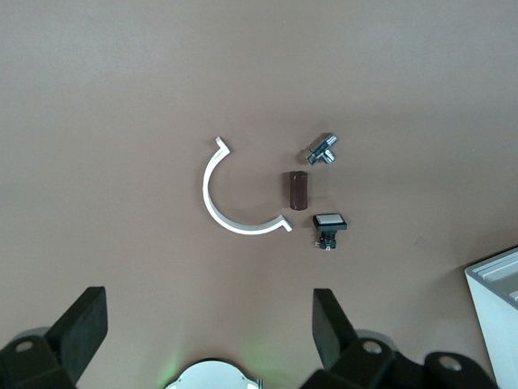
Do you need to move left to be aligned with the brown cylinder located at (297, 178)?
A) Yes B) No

B

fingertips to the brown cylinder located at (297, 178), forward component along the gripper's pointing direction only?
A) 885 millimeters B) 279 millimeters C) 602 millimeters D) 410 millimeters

D

